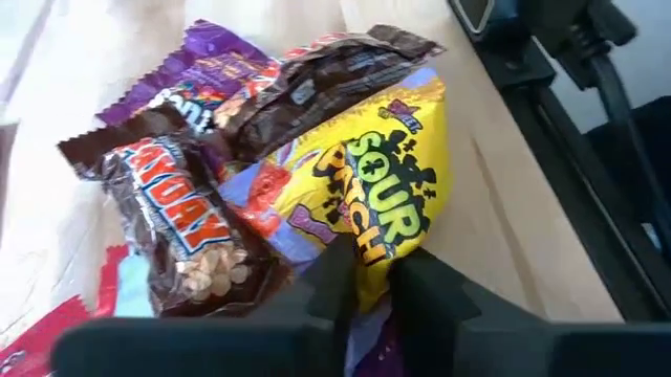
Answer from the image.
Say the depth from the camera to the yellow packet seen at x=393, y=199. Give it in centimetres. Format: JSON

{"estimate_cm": 9.0}

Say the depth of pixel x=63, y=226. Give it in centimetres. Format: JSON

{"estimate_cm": 12.8}

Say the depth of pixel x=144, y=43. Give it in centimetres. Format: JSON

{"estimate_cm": 17.3}

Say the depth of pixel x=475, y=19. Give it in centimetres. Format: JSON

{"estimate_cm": 14.5}

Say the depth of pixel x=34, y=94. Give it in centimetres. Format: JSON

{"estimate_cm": 16.4}

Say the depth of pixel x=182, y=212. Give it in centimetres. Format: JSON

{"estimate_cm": 10.6}

